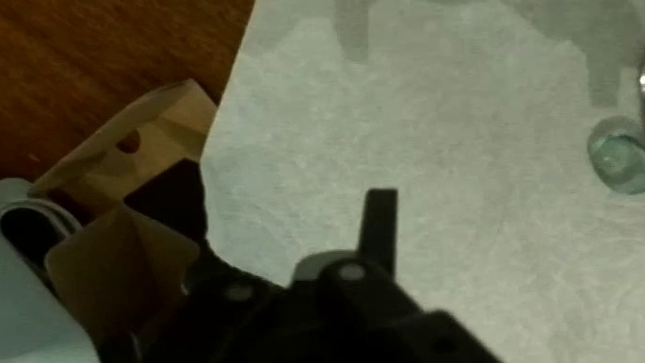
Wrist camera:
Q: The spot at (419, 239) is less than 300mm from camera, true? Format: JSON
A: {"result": true}
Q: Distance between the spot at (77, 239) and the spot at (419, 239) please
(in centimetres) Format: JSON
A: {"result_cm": 12.3}
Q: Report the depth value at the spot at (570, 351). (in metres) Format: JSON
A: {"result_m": 0.245}
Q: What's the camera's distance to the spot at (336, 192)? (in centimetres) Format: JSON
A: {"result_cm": 24.8}
